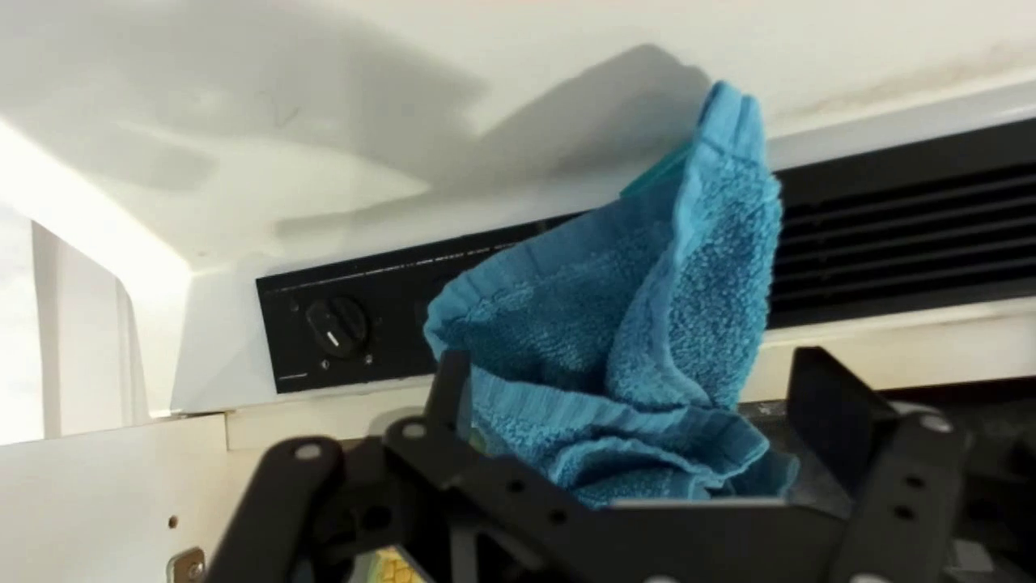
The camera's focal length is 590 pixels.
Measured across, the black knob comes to 23 millimetres.
